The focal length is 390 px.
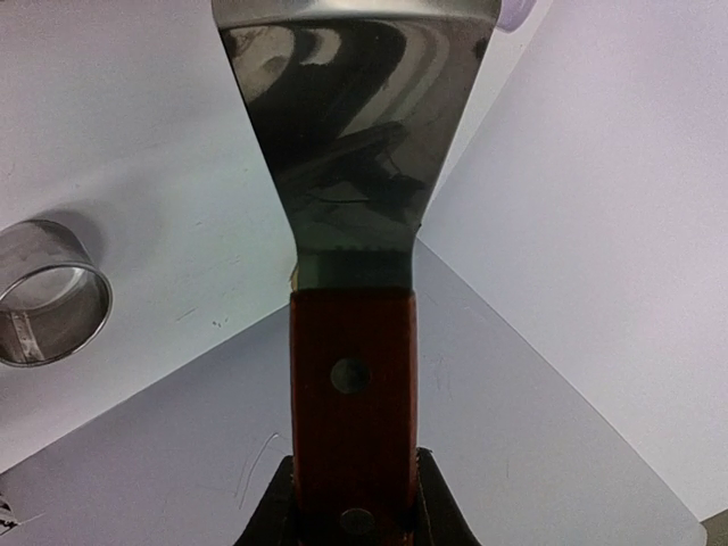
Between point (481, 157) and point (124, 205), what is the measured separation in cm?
53.2

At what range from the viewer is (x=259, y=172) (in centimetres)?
25.3

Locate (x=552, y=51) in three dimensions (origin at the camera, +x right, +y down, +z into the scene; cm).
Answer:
(27.2, -30.7, 43.6)

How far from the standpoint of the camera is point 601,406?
593 mm

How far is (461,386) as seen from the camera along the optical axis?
0.541m

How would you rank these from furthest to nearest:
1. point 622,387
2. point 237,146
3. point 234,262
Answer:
point 622,387
point 234,262
point 237,146

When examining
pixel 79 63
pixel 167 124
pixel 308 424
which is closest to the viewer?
pixel 308 424

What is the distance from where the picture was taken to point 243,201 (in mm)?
264

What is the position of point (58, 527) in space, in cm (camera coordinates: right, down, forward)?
(-28.5, 24.3, 24.3)

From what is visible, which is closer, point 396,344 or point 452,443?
point 396,344

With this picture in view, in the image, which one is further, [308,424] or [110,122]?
[110,122]

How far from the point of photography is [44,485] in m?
0.261

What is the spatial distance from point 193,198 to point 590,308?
587 millimetres

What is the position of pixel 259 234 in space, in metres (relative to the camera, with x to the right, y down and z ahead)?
(-0.078, -0.032, 0.312)

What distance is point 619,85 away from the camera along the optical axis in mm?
396

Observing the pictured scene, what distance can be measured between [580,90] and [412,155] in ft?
1.740

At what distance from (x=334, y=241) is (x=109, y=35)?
132mm

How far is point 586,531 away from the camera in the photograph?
1.419ft

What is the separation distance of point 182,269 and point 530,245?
1.697 ft

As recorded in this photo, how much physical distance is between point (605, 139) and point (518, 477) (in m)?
0.486

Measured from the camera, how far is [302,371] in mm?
68

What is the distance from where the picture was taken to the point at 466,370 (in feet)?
1.857

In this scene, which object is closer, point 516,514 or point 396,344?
point 396,344
